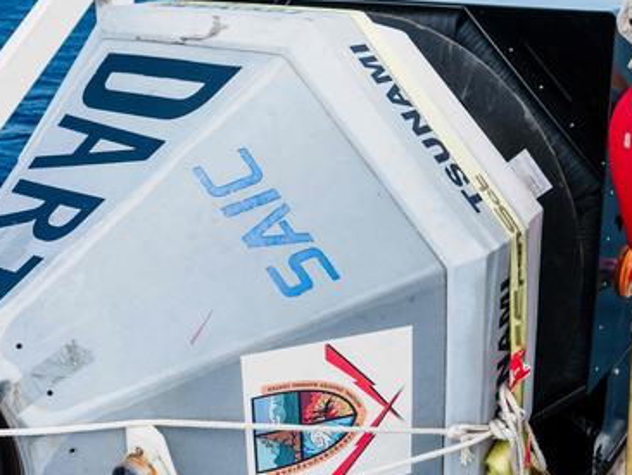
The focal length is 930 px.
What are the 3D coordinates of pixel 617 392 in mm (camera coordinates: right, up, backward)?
(979, -505, -3002)

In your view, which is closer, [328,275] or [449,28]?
[328,275]

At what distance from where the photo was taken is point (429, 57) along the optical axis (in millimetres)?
2524

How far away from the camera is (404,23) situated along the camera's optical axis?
2566 millimetres

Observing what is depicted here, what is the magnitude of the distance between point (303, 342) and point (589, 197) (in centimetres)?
107

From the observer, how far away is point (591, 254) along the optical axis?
257 centimetres

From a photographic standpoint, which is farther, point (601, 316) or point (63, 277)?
point (601, 316)

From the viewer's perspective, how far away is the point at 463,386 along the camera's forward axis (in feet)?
6.57

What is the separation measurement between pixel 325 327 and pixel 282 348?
0.10 m

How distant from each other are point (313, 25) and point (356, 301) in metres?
0.61

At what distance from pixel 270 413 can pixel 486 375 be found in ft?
1.63

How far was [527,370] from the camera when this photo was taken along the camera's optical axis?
2.13 m

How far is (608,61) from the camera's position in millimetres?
2374

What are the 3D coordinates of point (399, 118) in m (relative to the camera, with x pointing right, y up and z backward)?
(0.18, 0.26, -2.00)

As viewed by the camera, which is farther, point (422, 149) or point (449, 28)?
point (449, 28)

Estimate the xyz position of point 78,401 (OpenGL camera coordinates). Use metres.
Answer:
(-0.45, -0.31, -1.78)

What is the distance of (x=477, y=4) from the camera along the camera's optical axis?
2572 millimetres

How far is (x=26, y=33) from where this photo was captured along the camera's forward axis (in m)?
3.10

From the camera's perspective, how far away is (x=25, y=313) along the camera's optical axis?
1821mm

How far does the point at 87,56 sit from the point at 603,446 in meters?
1.95

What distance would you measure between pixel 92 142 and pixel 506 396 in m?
1.08
